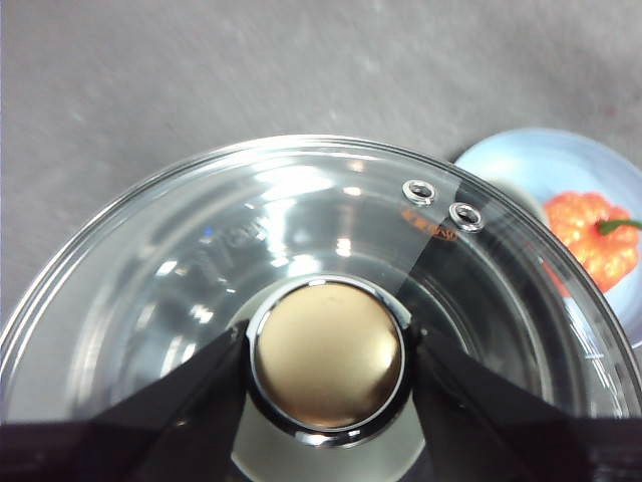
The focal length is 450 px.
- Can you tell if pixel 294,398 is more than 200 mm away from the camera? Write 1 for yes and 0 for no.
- 0
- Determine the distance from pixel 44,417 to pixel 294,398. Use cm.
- 9.8 cm
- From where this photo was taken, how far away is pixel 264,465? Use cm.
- 11.5 cm
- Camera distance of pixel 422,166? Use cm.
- 19.3 cm
